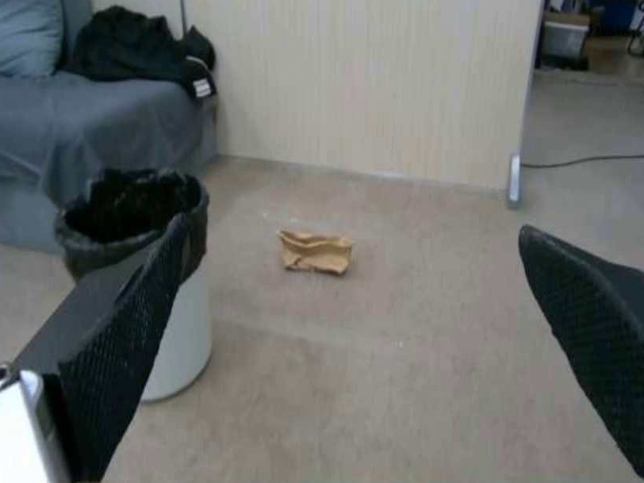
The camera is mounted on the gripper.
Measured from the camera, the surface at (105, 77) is 1.38 meters away.
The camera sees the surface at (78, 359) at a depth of 0.07 meters.
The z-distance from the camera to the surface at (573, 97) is 2.67 meters.
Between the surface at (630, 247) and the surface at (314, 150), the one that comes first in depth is the surface at (630, 247).
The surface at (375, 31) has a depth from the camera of 1.40 meters.
